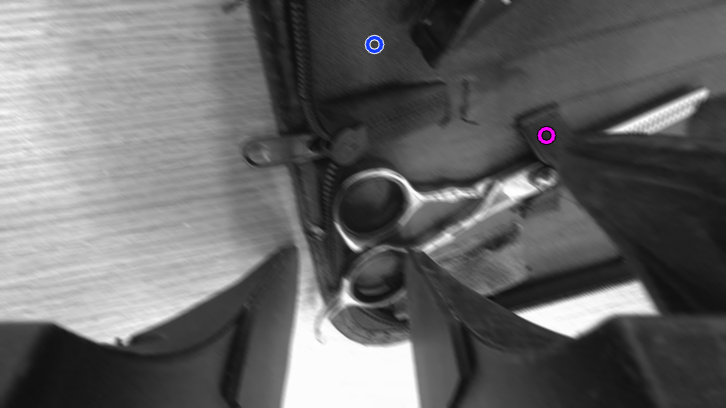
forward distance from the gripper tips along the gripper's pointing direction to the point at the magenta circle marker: 3 cm
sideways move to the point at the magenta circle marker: Right by 7 cm
